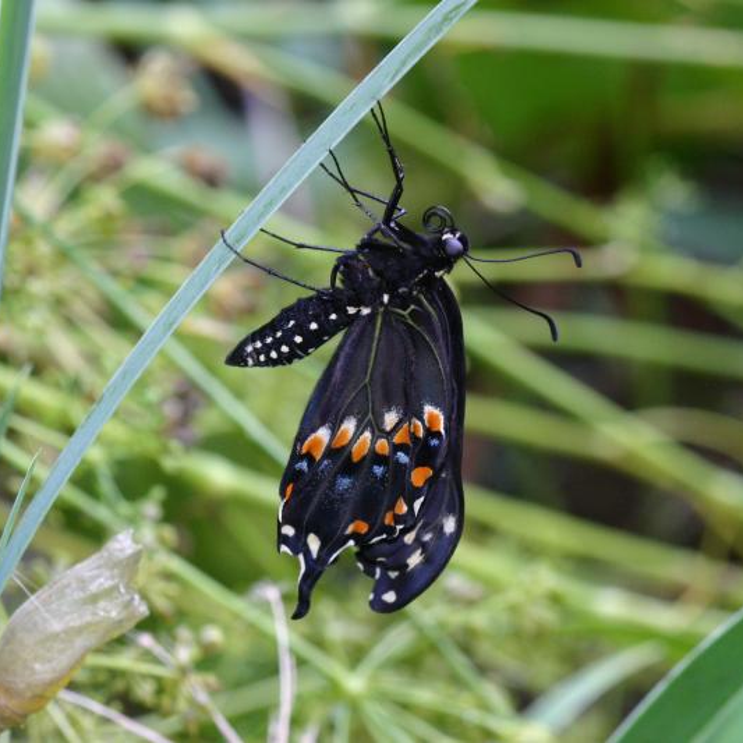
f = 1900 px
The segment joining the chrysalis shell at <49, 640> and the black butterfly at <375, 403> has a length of 0.066 metres.
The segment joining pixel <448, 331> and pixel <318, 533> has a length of 0.033 metres.
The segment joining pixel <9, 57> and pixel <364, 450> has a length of 0.092 metres.
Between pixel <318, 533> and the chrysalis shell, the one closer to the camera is the chrysalis shell.
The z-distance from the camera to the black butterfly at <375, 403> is 0.238 metres.
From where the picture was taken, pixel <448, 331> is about 0.242 metres away.
